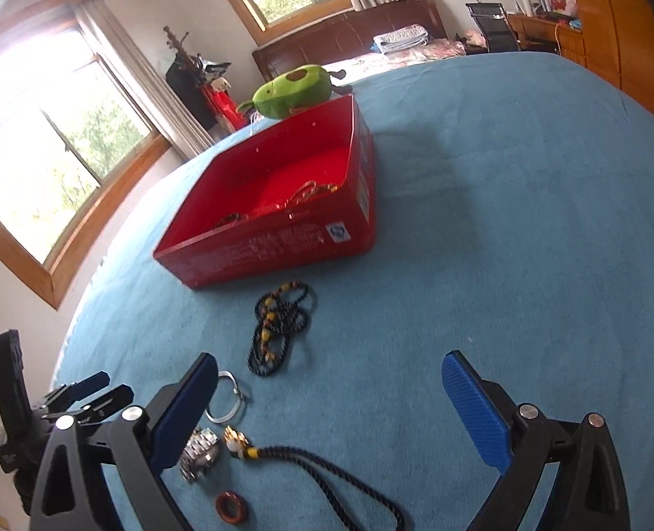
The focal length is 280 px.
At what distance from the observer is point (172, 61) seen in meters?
1.622

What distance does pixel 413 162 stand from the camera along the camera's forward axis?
0.944ft

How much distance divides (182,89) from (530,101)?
8.014 ft

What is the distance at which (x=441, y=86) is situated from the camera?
395 millimetres

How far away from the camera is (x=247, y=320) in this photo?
0.251 metres

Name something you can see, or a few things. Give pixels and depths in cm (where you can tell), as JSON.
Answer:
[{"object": "silver bangle", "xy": [230, 396]}, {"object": "small brown ring", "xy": [232, 508]}, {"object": "metal watch", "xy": [200, 455], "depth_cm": 16.5}, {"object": "blue bedcover", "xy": [488, 238], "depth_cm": 19.2}, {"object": "green avocado plush toy", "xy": [293, 90], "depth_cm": 50.8}, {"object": "black bead necklace", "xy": [279, 324]}]

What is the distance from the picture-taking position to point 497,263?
177 millimetres

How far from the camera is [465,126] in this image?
0.292 meters

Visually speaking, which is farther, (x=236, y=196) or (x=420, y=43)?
(x=420, y=43)

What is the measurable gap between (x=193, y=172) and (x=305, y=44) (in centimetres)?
227.7

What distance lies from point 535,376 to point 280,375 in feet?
0.592

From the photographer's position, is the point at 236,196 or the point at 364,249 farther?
the point at 236,196

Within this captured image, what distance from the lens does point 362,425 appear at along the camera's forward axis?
0.154 meters

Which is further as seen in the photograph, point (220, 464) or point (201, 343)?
point (201, 343)

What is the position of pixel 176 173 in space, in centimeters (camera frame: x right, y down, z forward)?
(-51.7, -32.0, 82.3)

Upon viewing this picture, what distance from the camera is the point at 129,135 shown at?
5.055 feet

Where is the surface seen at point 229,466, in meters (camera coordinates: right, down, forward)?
(-0.077, 0.157, 0.167)

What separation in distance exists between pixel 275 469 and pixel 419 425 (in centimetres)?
10.4
